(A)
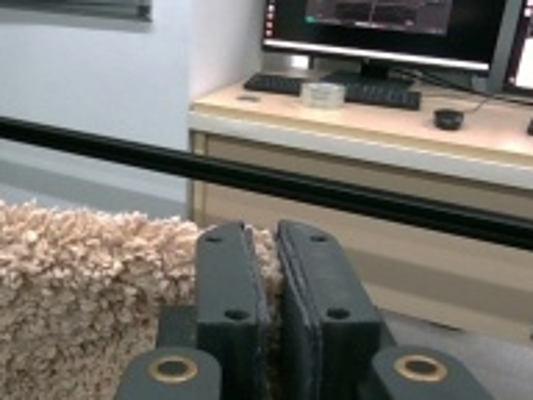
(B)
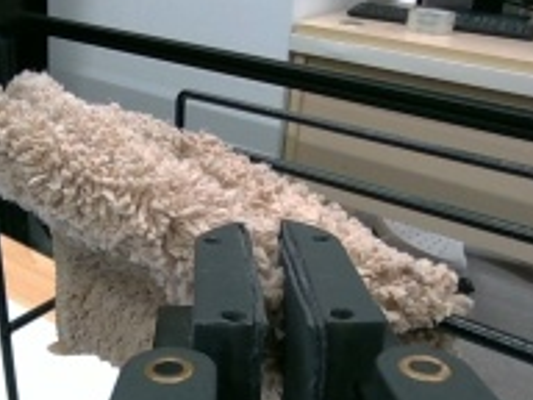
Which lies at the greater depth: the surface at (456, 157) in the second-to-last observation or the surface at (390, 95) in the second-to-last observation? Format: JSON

{"result": "surface at (390, 95) in the second-to-last observation"}

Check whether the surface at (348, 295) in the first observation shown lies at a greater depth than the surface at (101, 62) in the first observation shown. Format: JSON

{"result": false}

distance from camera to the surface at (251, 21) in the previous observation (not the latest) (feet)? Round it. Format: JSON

{"result_ft": 5}

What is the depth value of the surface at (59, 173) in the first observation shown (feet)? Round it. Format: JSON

{"result_ft": 5}

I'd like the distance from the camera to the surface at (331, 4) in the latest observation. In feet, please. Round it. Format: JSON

{"result_ft": 5}

